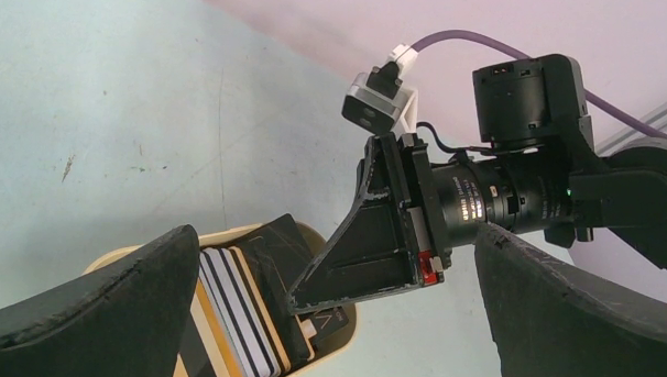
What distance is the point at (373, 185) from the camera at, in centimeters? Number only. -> 29
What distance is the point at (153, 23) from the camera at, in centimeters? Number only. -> 43
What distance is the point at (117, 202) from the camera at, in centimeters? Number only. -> 32
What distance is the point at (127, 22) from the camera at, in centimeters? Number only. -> 41
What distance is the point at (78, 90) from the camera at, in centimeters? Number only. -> 34
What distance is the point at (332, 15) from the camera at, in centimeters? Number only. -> 55
